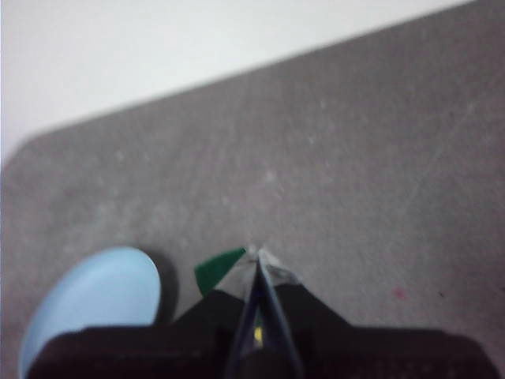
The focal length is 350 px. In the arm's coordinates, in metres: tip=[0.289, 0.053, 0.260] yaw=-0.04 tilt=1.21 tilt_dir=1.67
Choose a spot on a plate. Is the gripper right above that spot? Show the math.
Plate: pixel (102, 295)
Spot straight below the gripper: below the picture
Gap right in the picture ≈ -0.312 m
Gap up in the picture ≈ 0.174 m
Picture right, in the arm's axes = (cos(yaw), sin(yaw)) = (cos(-0.04), sin(-0.04)) = (0.999, -0.040)
Picture up, in the arm's axes = (-sin(yaw), cos(yaw)) = (0.040, 0.999)
Move = gap right * picture right + gap up * picture up = -0.312 * (0.999, -0.040) + 0.174 * (0.040, 0.999) = (-0.305, 0.186) m
Target = tip + move = (0.289, 0.053) + (-0.305, 0.186) = (-0.016, 0.239) m
Distance to move = sqrt((-0.305)^2 + 0.186^2) = 0.357 m
Lined up (within 0.02 m)? 0.357 >= 0.02, so no
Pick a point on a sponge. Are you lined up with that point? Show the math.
Sponge: pixel (218, 271)
Spot straight below the gripper: below the picture
Gap right in the picture ≈ -0.132 m
Gap up in the picture ≈ 0.163 m
Picture right, in the arm's axes = (cos(yaw), sin(yaw)) = (cos(-0.04), sin(-0.04)) = (0.999, -0.040)
Picture up, in the arm's axes = (-sin(yaw), cos(yaw)) = (0.040, 0.999)
Move = gap right * picture right + gap up * picture up = -0.132 * (0.999, -0.040) + 0.163 * (0.040, 0.999) = (-0.125, 0.168) m
Target = tip + move = (0.289, 0.053) + (-0.125, 0.168) = (0.164, 0.221) m
Distance to move = sqrt((-0.125)^2 + 0.168^2) = 0.209 m
Lined up (within 0.02 m)? 0.209 >= 0.02, so no
